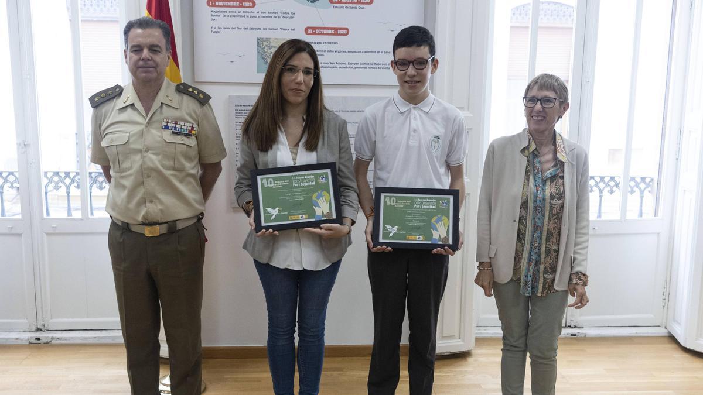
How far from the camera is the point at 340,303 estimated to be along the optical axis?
9.88 ft

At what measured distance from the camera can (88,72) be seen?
3064mm

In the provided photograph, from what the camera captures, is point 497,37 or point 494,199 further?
point 497,37

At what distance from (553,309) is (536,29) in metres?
1.82

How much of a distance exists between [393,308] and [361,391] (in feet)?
2.54

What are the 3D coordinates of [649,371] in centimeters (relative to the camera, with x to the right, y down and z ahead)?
(166, 97, 289)

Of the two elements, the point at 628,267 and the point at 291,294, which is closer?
the point at 291,294

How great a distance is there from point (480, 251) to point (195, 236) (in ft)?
3.82

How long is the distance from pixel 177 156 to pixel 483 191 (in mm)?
1229

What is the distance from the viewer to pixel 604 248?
332cm

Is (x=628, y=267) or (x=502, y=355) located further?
(x=628, y=267)

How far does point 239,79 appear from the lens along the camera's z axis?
2.77 metres

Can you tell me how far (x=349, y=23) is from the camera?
2748 mm

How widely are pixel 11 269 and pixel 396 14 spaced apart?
9.03 feet

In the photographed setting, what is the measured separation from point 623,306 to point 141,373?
292 cm

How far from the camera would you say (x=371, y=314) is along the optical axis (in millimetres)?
3033

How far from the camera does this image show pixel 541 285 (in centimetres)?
198

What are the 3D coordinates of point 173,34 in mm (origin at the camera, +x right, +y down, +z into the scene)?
(-874, -800, 2547)

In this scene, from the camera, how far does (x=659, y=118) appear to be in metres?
3.26

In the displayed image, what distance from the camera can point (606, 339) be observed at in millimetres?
3311

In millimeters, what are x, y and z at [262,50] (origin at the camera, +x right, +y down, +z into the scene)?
(-473, -782, 2746)
